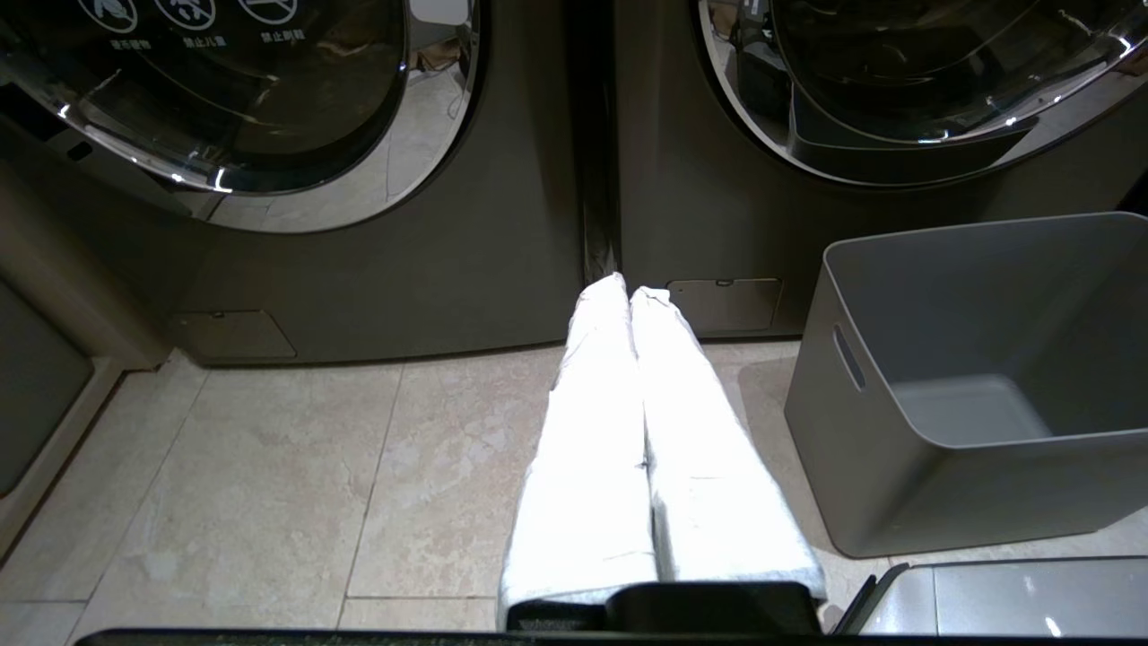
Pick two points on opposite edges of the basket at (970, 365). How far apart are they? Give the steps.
Actual size: about 37.5 cm
Endpoints: (958, 226), (986, 545)
Size in pixels = sqrt((986 - 958)^2 + (545 - 226)^2) = 320 px
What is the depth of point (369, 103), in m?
0.62
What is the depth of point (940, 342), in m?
0.79
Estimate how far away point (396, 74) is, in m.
0.59
